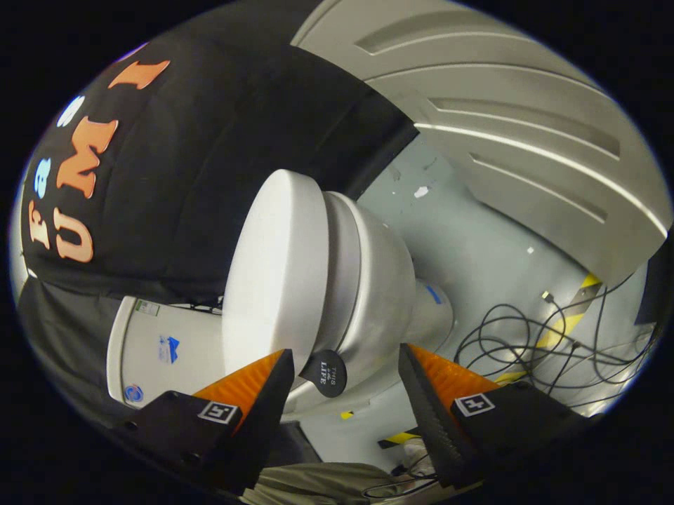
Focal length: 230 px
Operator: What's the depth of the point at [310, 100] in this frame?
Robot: 64.2 cm
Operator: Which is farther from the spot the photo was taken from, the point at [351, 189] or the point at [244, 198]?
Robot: The point at [351, 189]
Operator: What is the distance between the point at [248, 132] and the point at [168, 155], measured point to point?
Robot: 31.2 cm
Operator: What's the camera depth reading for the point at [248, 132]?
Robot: 66.2 cm
